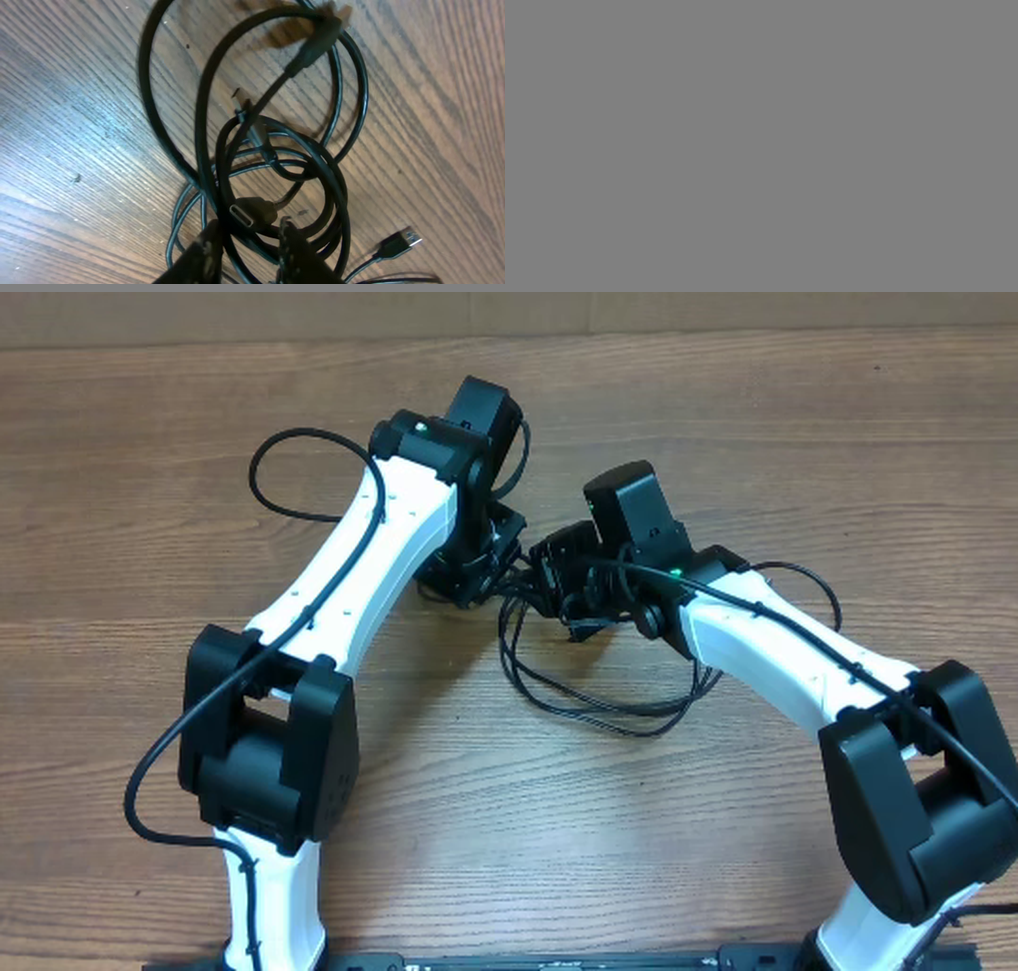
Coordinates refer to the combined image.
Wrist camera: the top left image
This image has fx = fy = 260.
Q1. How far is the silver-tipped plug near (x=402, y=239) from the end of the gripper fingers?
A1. 0.221 metres.

